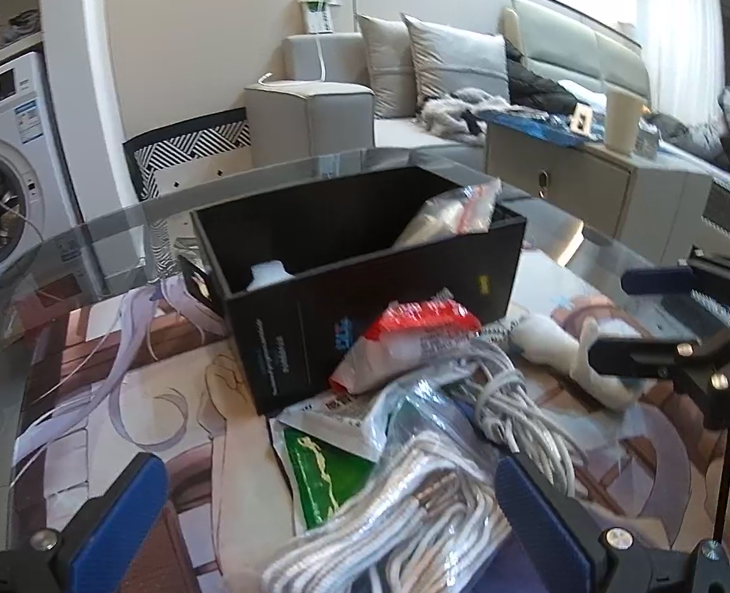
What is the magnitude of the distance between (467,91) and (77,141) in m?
1.279

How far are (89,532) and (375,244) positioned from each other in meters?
0.284

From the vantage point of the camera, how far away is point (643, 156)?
2.215ft

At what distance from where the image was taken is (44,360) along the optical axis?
0.222m

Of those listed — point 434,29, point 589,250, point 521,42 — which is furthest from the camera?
point 521,42

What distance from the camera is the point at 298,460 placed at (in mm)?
162

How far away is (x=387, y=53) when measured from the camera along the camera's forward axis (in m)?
1.326

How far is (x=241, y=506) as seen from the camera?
149 mm

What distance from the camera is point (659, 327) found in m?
0.255

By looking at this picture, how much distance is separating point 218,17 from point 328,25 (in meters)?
0.453

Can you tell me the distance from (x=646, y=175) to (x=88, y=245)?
94.0 centimetres

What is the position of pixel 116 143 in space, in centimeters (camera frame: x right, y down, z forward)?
(-79.0, -52.8, 101.8)

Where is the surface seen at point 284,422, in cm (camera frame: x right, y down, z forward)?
(-3.9, 6.2, 18.2)

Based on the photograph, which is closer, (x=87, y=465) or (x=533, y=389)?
(x=87, y=465)

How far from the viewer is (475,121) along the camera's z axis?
1.157 m

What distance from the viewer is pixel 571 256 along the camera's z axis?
34.3cm

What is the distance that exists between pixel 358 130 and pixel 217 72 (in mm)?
839

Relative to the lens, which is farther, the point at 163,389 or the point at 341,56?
the point at 341,56

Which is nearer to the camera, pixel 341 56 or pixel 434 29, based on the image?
pixel 434 29

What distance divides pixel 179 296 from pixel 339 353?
16.2 cm

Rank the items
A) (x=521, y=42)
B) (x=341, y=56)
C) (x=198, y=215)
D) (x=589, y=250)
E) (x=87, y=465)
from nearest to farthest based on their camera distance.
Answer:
(x=87, y=465)
(x=198, y=215)
(x=589, y=250)
(x=341, y=56)
(x=521, y=42)

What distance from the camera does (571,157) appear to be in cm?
70.8

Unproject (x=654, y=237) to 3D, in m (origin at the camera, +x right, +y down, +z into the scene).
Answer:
(0.706, -0.166, 0.753)
